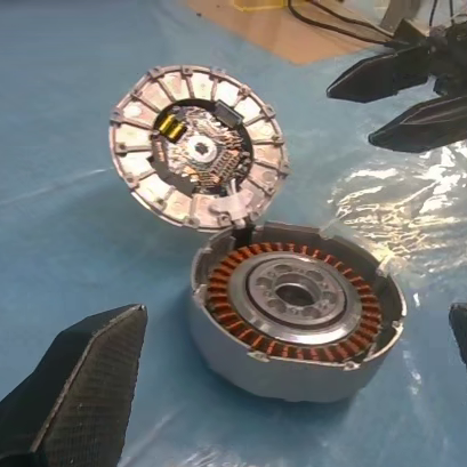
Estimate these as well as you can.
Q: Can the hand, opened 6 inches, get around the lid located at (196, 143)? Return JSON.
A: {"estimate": true}
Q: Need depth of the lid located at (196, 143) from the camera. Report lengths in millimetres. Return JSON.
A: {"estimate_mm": 231}
